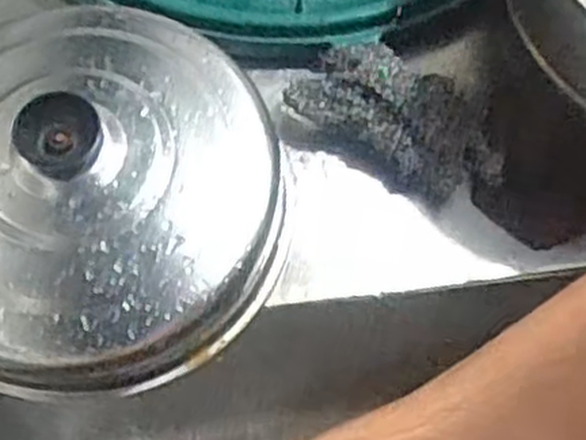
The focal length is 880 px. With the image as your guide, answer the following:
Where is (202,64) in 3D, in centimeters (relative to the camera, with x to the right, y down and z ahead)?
(-5.3, -9.1, 51.0)

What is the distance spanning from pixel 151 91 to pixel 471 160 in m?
0.189

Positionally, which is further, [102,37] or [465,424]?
[102,37]

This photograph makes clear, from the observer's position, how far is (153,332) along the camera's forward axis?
1.468 ft

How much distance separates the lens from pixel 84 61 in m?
0.495

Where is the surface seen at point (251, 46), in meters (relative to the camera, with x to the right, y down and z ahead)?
(-0.026, -0.108, 0.549)

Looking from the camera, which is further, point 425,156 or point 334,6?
point 334,6

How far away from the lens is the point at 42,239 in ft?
1.491

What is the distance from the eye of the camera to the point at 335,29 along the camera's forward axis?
0.569 metres

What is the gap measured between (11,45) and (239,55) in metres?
0.137

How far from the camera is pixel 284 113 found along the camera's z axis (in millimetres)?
539

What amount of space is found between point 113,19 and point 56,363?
205 mm

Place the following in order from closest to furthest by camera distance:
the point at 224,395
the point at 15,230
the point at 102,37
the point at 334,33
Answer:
the point at 15,230, the point at 102,37, the point at 334,33, the point at 224,395

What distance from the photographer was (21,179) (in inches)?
18.01

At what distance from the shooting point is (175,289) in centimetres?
45.1

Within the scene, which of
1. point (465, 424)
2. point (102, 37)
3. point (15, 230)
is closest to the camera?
point (465, 424)

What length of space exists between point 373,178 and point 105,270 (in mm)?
182

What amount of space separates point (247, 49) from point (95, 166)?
0.459 feet

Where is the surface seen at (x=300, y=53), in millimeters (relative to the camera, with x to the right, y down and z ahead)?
(5, -103, 546)

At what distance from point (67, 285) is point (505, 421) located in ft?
0.743

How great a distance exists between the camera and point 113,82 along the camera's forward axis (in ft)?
1.605

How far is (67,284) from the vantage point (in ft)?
1.474

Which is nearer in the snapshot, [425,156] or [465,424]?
[465,424]
